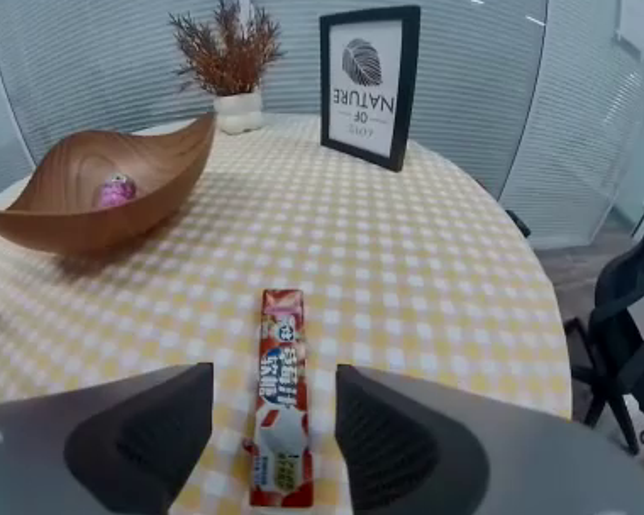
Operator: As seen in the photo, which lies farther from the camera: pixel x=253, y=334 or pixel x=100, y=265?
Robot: Pixel x=100, y=265 is more distant.
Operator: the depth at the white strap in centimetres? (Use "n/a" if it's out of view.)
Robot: n/a
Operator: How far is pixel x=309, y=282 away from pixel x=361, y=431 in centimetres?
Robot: Looks like 11.6 cm.
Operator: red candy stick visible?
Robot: yes
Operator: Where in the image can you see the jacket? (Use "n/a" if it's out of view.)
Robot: n/a
